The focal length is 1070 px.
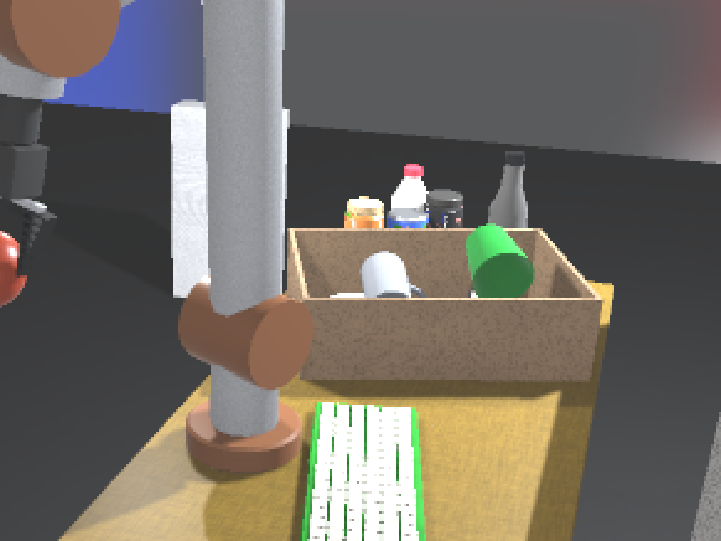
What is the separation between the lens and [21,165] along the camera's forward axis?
893 millimetres

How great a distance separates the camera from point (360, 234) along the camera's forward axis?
1732 millimetres

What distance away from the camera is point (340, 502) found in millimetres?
1169

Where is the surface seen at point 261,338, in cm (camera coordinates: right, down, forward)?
(-10.9, 7.5, 118.4)

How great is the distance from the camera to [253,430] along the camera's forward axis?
1.254 meters

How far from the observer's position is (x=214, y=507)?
1.169 m

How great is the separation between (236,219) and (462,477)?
40.6cm

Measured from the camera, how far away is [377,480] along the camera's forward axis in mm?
1219

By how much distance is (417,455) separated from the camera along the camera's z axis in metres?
1.284

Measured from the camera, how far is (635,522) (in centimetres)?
267.0

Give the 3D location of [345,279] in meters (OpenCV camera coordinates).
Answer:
(-0.025, 0.014, 1.756)

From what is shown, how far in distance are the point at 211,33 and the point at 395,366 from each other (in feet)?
1.909

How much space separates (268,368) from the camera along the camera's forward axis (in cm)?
120.9

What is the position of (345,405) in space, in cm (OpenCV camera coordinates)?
(-1.9, 17.4, 138.3)

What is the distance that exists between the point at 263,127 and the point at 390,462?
1.371ft
